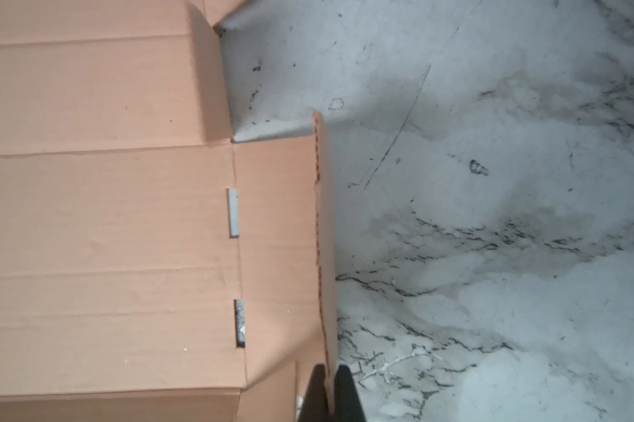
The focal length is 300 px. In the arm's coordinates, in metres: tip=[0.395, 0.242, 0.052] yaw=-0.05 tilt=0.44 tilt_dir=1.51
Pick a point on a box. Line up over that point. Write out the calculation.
Box: at (100, 374)
Where the gripper would land: (337, 336)
Error right in the image ≈ -0.102 m
Error up in the image ≈ -0.016 m
Image right, in the arm's axes = (cos(yaw), sin(yaw)) = (cos(-0.05), sin(-0.05)) = (0.999, -0.050)
Image up, in the arm's axes = (-sin(yaw), cos(yaw)) = (0.050, 0.999)
Move = error right × image right + error up × image up = -0.102 × (0.999, -0.050) + (-0.016) × (0.050, 0.999) = (-0.103, -0.011) m
New position = tip + move = (0.395, 0.242) + (-0.103, -0.011) = (0.292, 0.231) m
Length of the move = √((-0.103)² + (-0.011)²) = 0.104 m
Lined up already (within 0.02 m)? 0.104 ≥ 0.02, so no
